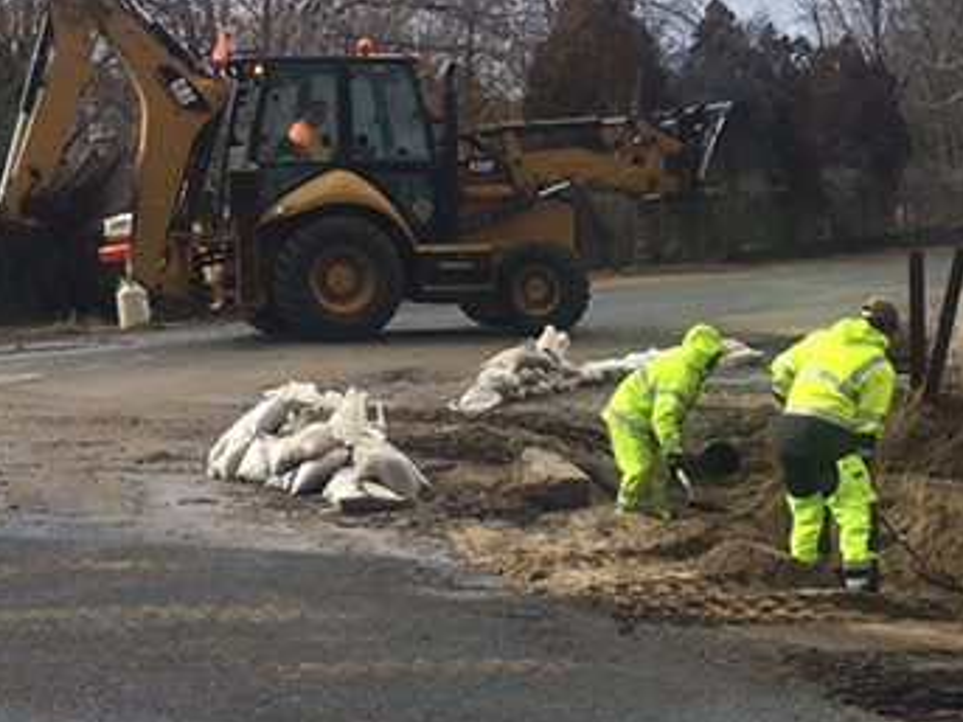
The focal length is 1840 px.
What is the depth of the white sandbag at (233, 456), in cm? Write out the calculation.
Edge pixels: (244, 432), (221, 480)
Real size: about 32.8 cm
Size in pixels = sqrt((244 - 221)^2 + (480 - 432)^2) = 53 px
Depth = focal length * real size / size in pixels = 1840 * 32.8 / 53 = 1138.7 cm
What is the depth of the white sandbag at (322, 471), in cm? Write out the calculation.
Edge pixels: (341, 446), (295, 496)
Real size: about 38.8 cm
Size in pixels = sqrt((341 - 295)^2 + (496 - 446)^2) = 68 px
Depth = focal length * real size / size in pixels = 1840 * 38.8 / 68 = 1049.9 cm
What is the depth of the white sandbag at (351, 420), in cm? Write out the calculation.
Edge pixels: (350, 388), (350, 446)
Real size: about 34.3 cm
Size in pixels = 446 - 388 = 58 px
Depth = focal length * real size / size in pixels = 1840 * 34.3 / 58 = 1088.1 cm
